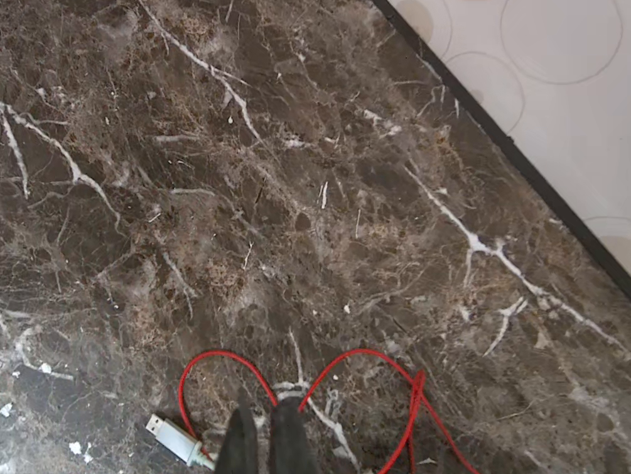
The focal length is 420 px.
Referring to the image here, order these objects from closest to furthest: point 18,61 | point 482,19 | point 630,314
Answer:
point 18,61 < point 482,19 < point 630,314

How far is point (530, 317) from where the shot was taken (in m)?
0.454

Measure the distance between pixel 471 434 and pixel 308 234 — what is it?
0.722 feet

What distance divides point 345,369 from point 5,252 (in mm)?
317

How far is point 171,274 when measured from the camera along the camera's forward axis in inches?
14.83

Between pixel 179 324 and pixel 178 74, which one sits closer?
pixel 179 324

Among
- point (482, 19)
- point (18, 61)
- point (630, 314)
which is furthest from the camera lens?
point (630, 314)

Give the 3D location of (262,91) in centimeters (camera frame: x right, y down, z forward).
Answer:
(-5.6, -14.3, 42.6)

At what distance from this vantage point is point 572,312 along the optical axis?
466mm

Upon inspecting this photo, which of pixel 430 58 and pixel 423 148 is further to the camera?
pixel 430 58

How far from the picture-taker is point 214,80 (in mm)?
416

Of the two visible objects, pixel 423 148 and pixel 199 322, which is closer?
pixel 199 322

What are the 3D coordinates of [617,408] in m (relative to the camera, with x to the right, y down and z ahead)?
(0.280, 0.147, 0.459)

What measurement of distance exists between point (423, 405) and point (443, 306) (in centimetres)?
8.5

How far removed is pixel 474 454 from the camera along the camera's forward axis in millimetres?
418

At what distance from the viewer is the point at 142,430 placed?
35.3 centimetres

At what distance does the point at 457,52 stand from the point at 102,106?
394mm

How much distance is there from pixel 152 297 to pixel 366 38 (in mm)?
344

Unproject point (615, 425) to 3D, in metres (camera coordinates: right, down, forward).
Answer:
(0.275, 0.160, 0.455)

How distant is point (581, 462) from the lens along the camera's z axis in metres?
0.440

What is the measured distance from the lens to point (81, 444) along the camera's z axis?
0.340 metres

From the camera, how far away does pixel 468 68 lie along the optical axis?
493 mm

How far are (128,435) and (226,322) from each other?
0.374ft
